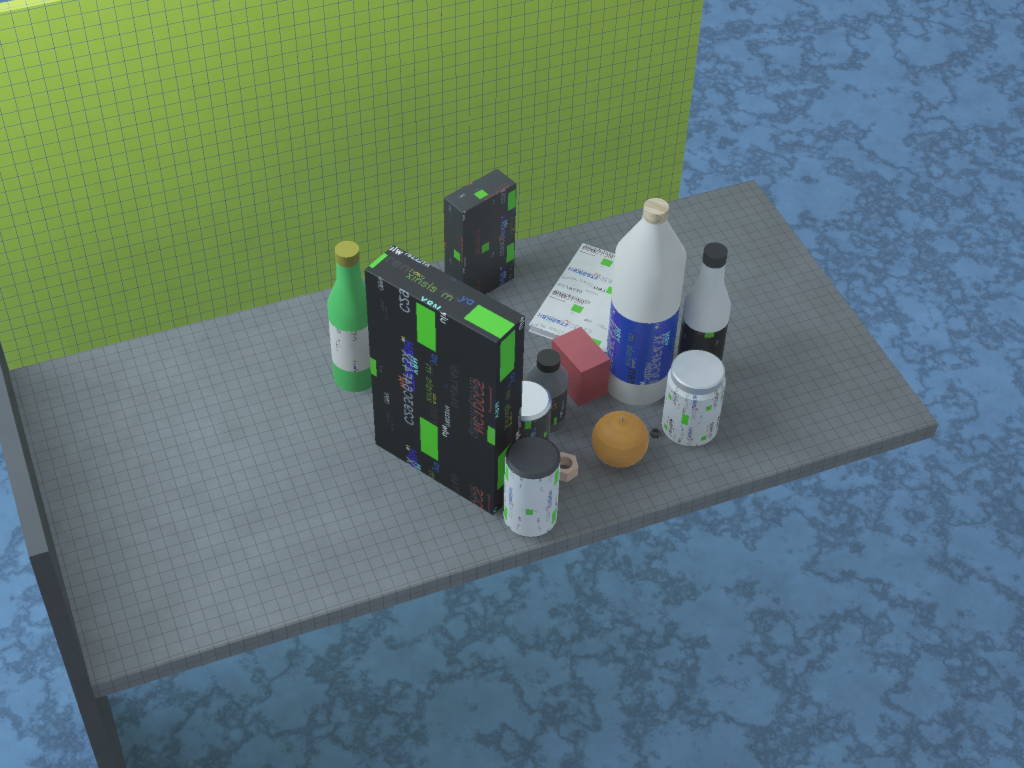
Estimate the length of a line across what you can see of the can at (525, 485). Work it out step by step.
True size: about 6.5 cm
Edge pixels: (504, 485), (558, 487)
Size in pixels = sqrt((558 - 504)^2 + (487 - 485)^2) = 54 px
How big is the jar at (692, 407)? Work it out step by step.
True size: about 12.7 cm
Edge pixels: (687, 445), (700, 350)
Size in pixels = sqrt((700 - 687)^2 + (445 - 350)^2) = 96 px
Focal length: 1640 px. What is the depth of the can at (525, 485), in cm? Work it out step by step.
Distance = focal length * true size / size in pixels = 1640 * 6.5 / 54 = 197.4 cm
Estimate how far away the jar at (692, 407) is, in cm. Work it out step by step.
Distance = focal length * true size / size in pixels = 1640 * 12.7 / 96 = 217.0 cm
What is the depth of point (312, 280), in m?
2.62
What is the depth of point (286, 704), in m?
2.82
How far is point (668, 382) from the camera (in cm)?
207.8
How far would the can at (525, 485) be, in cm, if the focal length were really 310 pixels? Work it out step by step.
Distance = focal length * true size / size in pixels = 310 * 6.5 / 54 = 37.3 cm
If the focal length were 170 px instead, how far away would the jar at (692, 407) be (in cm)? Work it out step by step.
Distance = focal length * true size / size in pixels = 170 * 12.7 / 96 = 22.5 cm
